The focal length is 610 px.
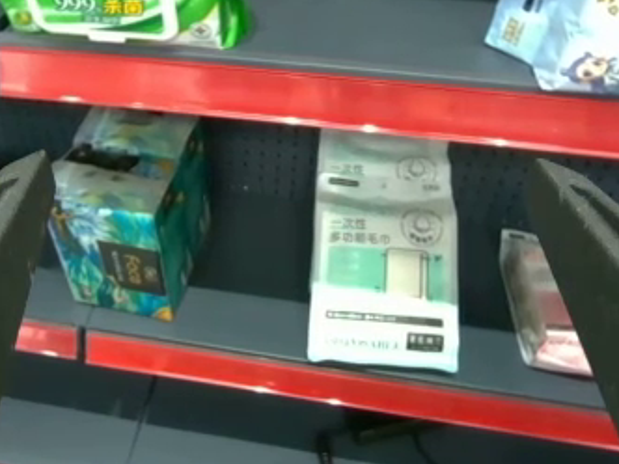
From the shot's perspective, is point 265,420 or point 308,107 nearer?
point 308,107

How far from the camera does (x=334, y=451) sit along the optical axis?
1013 mm

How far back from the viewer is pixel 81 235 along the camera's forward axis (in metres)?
0.65

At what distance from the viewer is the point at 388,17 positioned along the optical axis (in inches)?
20.43

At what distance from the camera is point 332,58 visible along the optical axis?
1.513ft

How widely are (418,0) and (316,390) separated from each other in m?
0.43

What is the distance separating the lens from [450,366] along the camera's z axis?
724mm

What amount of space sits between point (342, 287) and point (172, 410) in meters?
0.45

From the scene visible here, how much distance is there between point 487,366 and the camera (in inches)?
29.65

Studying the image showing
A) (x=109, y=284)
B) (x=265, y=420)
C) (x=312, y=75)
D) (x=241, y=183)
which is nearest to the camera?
(x=312, y=75)

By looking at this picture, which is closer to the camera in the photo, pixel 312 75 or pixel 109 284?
pixel 312 75

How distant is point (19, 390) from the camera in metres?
0.99

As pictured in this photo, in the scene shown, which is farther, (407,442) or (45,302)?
(407,442)

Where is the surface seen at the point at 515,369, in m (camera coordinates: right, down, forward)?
(0.238, 0.160, 0.754)

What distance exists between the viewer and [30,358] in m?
1.03

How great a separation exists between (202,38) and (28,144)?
20.63 inches

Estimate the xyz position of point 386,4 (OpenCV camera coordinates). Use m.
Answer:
(0.067, -0.198, 0.536)

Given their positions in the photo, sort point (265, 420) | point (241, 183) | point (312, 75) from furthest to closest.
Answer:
point (265, 420) → point (241, 183) → point (312, 75)

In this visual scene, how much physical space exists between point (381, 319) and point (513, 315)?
19.0cm

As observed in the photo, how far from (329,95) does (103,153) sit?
12.57 inches

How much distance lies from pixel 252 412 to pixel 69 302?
0.41 meters

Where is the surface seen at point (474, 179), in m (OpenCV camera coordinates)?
(0.229, -0.074, 0.888)

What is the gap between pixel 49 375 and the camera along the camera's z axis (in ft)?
3.34
